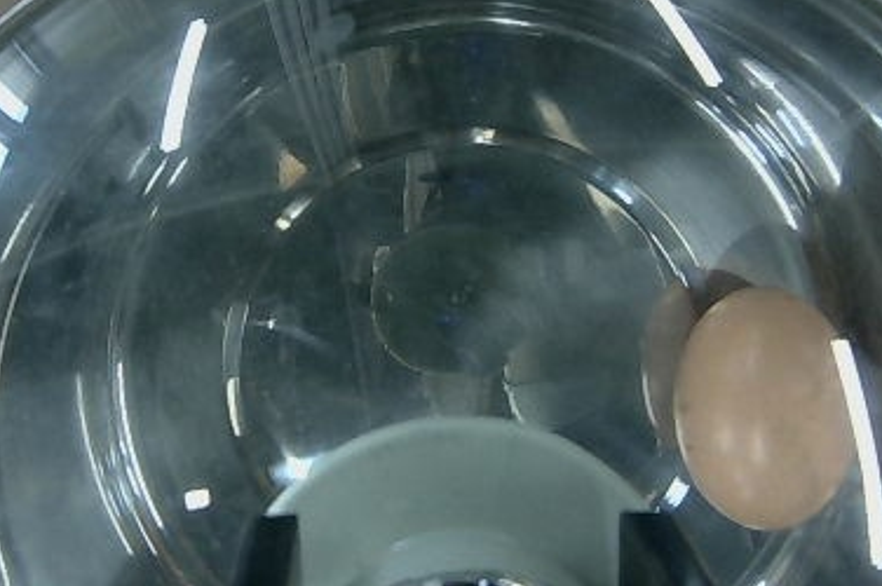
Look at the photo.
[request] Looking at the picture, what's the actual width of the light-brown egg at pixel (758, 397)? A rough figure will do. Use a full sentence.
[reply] The real width of the light-brown egg at pixel (758, 397) is roughly 4 centimetres.
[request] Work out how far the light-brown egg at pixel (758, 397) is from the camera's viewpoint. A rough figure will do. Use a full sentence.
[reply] The distance from the camera to the light-brown egg at pixel (758, 397) comes out to 26 centimetres.
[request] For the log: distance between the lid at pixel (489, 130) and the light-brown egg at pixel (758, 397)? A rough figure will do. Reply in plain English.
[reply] Straight-line distance, the lid at pixel (489, 130) to the light-brown egg at pixel (758, 397): 9 centimetres.
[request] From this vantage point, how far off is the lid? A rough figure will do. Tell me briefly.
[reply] The lid lies at roughly 29 centimetres from the camera.
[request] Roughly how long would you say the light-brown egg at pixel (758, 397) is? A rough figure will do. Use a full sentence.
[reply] From one end to the other, the light-brown egg at pixel (758, 397) is roughly 6 centimetres.
